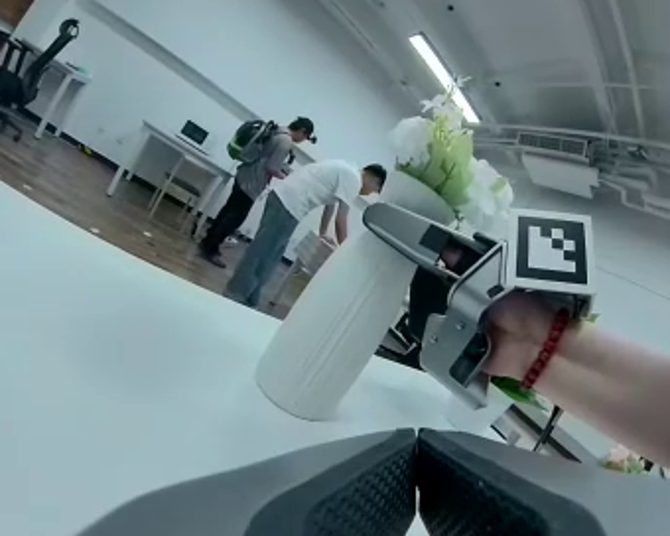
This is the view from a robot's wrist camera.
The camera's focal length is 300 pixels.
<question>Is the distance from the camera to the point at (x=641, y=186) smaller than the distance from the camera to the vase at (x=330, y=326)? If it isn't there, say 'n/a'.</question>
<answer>no</answer>
